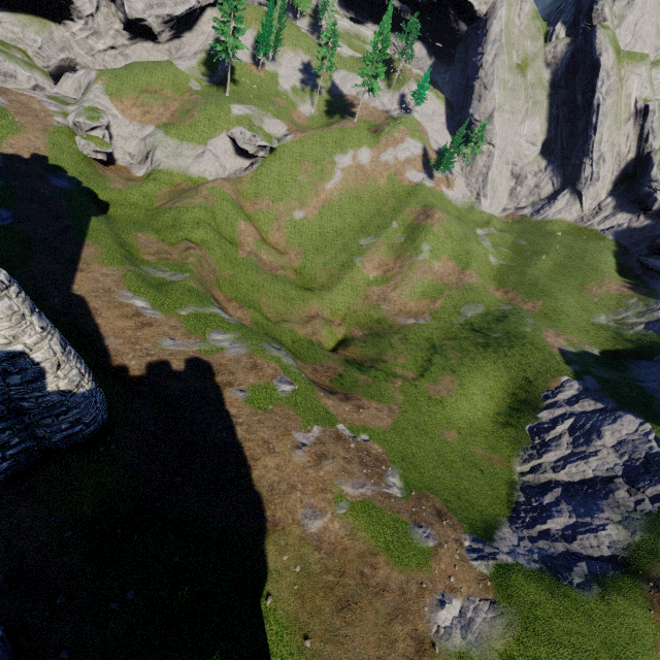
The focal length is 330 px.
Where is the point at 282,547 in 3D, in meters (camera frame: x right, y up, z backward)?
(-2.40, -10.84, -16.48)

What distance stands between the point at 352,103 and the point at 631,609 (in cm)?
7816

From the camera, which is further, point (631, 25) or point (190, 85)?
point (631, 25)

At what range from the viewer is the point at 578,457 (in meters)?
29.2

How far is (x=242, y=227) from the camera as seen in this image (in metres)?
45.1

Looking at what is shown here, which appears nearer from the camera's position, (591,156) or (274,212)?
(274,212)

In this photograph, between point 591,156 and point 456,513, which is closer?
point 456,513

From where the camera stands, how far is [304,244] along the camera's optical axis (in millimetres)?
49875

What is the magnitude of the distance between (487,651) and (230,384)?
20181 millimetres

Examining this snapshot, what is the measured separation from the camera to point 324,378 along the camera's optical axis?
32.6 metres

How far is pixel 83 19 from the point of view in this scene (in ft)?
166

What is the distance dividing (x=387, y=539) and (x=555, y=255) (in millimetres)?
56739

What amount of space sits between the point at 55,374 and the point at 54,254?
69.1 ft

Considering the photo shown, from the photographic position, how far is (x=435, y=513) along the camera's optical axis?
22.2 metres

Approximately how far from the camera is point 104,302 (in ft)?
84.5

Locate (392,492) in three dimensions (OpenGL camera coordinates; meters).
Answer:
(4.15, -10.80, -21.94)

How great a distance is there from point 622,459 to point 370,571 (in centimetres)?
2491

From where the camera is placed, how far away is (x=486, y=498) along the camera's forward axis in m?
26.0

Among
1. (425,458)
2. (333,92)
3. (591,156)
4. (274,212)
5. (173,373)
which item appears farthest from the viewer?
(333,92)

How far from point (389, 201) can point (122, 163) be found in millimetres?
41682

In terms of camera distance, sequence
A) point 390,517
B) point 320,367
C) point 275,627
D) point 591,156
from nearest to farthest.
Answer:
point 275,627
point 390,517
point 320,367
point 591,156

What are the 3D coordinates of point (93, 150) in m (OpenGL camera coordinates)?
(-30.50, 23.19, -42.53)

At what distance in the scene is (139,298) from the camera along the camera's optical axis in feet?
90.0
